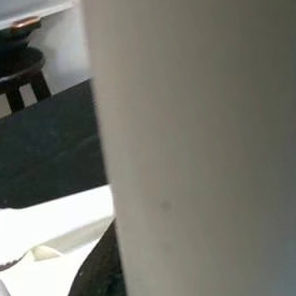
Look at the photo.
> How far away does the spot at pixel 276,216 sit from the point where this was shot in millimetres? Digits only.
52
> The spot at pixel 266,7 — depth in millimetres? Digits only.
43
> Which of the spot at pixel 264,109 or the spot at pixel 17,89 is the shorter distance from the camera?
spot at pixel 264,109
